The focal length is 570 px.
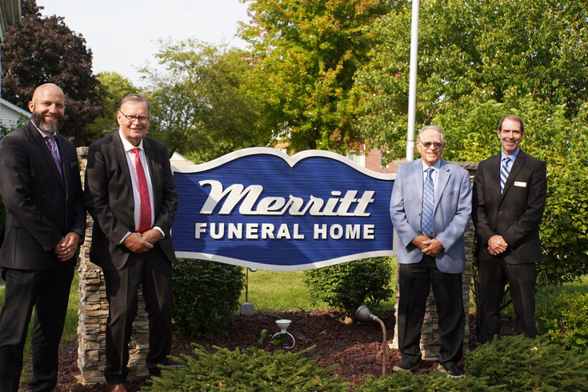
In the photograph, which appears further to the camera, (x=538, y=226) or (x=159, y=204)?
(x=538, y=226)

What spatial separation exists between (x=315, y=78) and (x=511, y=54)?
30.0 feet

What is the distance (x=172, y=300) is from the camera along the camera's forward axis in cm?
532

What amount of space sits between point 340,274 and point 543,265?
2164mm

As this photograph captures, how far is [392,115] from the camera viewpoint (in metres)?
19.0

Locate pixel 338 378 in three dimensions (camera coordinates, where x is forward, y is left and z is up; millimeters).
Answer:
(3514, -278, -1134)

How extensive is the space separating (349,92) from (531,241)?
61.4 feet

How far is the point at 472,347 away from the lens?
18.9ft

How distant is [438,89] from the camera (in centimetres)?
1726

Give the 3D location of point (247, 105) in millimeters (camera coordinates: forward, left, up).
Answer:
(26965, 2203, 4304)

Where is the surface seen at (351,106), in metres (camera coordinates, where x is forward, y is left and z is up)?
(22.53, -2.27, 3.52)

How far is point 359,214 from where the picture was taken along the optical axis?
17.4 feet

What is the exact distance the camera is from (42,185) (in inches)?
146

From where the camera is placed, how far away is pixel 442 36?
17424 millimetres

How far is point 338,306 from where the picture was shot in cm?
655

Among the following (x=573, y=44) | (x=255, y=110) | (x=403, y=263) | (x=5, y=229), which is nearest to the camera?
(x=5, y=229)

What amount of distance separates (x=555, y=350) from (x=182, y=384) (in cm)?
287

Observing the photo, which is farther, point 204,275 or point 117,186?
point 204,275

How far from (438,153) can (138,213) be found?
2.52 metres

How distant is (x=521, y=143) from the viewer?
22.3ft

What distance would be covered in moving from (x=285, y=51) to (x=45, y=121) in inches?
825

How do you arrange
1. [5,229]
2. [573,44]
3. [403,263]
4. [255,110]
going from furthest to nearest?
[255,110] → [573,44] → [403,263] → [5,229]

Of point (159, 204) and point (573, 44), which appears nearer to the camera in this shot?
point (159, 204)
